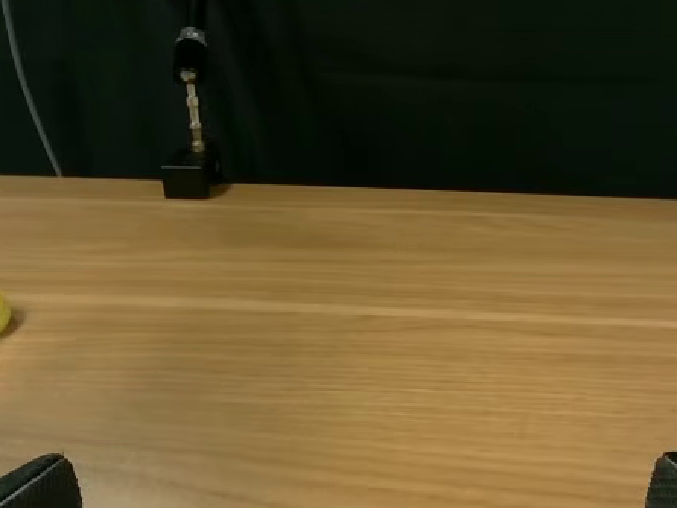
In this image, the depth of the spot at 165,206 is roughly 23.2 in.
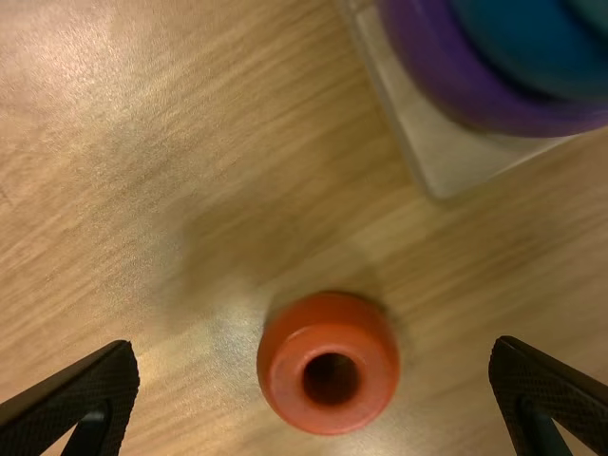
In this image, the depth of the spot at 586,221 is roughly 4.7 in.
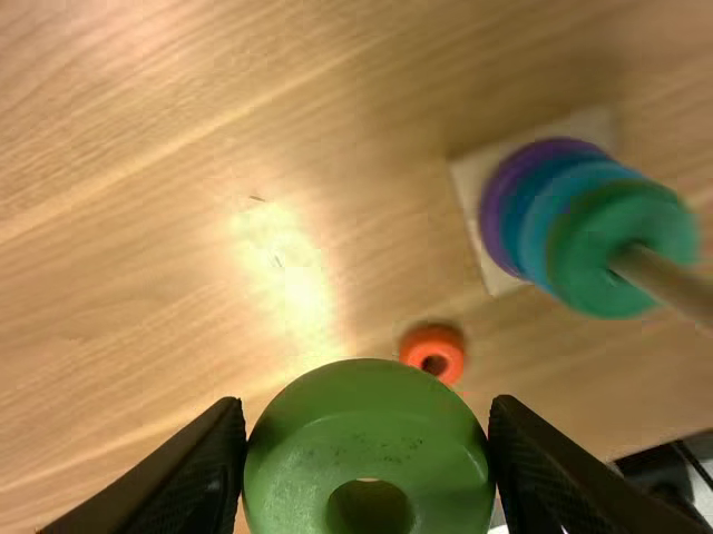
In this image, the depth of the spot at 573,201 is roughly 6.8 in.
